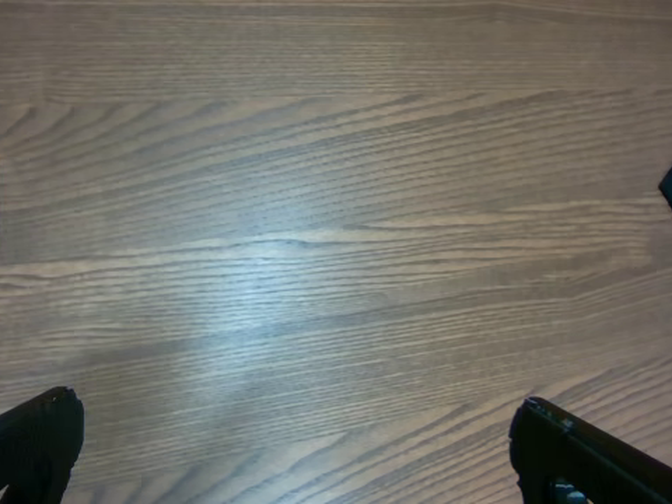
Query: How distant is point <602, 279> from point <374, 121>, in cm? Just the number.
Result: 27.1
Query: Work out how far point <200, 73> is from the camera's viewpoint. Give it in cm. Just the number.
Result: 37.7
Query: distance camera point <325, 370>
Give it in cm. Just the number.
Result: 36.0
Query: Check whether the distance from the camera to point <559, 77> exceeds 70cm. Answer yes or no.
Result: no
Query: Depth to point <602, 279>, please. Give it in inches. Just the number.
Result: 18.2
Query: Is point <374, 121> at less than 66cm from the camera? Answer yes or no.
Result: yes
